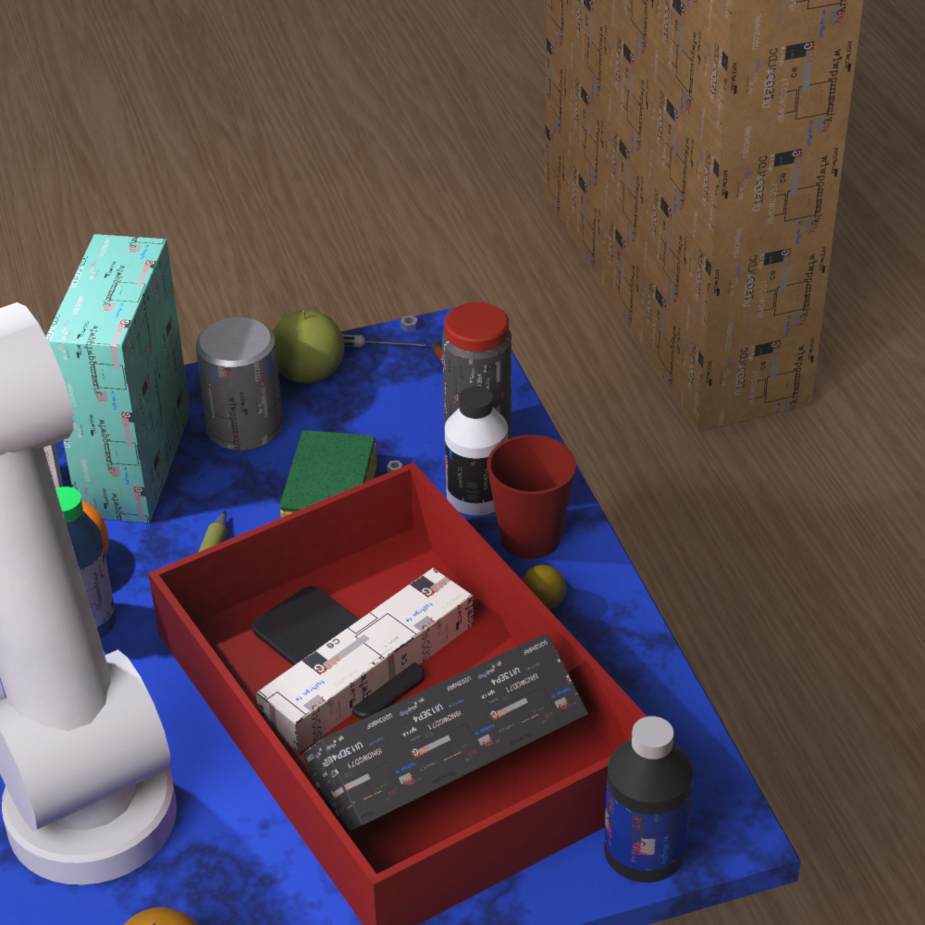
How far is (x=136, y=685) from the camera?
4.961ft

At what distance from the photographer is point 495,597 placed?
1.731 m

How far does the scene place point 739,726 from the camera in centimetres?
266.6

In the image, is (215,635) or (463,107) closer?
(215,635)

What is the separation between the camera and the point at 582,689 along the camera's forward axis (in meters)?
1.643

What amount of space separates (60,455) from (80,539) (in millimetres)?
271

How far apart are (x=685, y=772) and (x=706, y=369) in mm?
1596

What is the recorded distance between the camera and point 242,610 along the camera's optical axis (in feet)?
5.789

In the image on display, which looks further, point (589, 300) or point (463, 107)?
point (463, 107)

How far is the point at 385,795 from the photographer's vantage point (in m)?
1.527

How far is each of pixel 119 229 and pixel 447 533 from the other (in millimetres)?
1929

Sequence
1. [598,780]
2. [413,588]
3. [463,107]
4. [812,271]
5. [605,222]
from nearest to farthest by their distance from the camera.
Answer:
[598,780]
[413,588]
[812,271]
[605,222]
[463,107]

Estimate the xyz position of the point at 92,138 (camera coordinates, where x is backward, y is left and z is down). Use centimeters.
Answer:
(-377.4, 69.2, -60.7)

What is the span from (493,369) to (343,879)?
20.59 inches

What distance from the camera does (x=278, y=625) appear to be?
1.739 metres

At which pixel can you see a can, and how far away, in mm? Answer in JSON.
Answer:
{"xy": [240, 383], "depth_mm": 1870}

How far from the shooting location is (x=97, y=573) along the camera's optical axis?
170.3 cm

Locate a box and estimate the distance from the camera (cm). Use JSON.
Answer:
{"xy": [364, 659], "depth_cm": 166.8}

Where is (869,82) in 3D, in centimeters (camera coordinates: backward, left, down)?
(-388.0, -78.4, -73.1)
